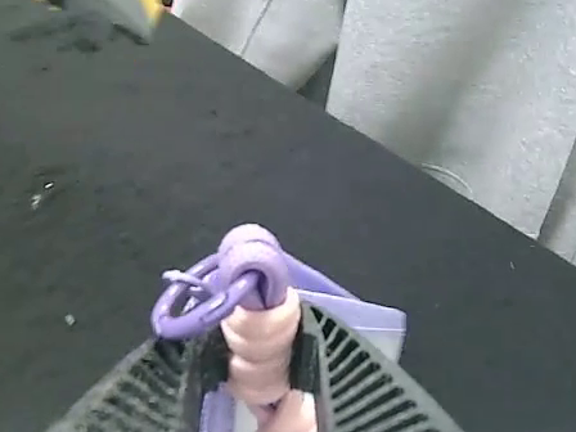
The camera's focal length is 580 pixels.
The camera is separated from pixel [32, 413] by 30.3 cm.
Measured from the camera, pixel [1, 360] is 31.7 cm away.
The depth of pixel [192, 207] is 39.2 cm.
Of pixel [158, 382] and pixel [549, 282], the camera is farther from pixel [549, 282].
